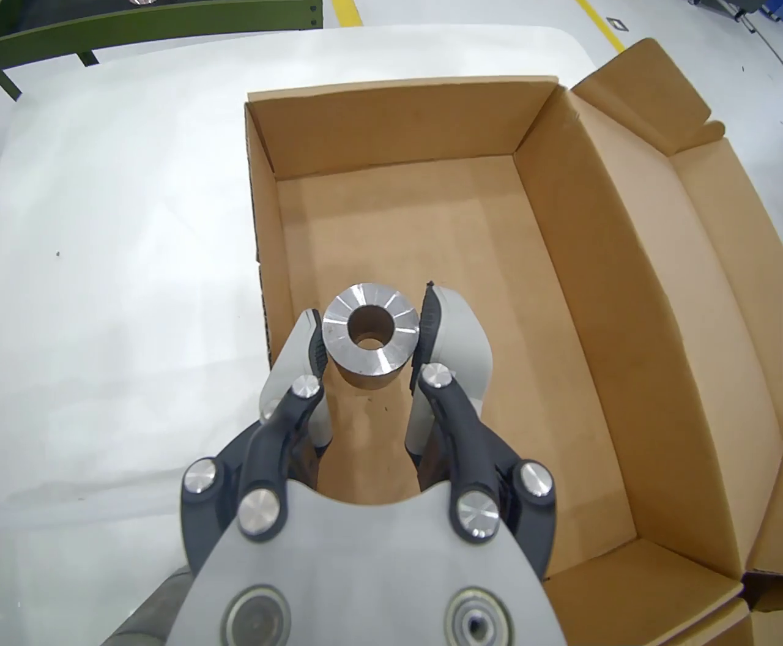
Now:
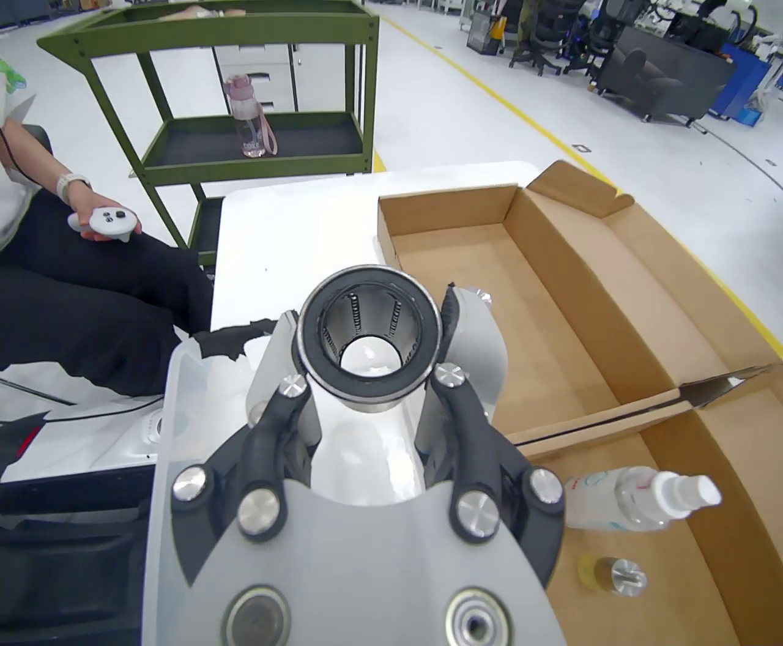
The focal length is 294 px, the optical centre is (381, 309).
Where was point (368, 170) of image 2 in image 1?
[319, 24]
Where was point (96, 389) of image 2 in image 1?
out of view
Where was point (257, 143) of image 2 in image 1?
out of view
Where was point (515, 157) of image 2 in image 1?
[535, 25]
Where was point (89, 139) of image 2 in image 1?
out of view
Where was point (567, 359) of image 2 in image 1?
[575, 444]
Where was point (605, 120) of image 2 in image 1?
out of view
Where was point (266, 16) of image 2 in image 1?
out of view
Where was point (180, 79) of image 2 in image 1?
out of view
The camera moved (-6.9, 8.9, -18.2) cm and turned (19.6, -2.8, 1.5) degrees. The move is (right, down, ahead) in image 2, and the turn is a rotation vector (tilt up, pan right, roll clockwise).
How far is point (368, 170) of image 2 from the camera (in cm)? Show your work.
Match in image 1: (319, 24)
Lens distortion: too large to triangulate
Depth ≈ 90.4 cm
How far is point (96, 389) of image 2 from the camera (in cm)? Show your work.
Match in image 1: out of view, so can't triangulate
Depth ≈ 52.9 cm
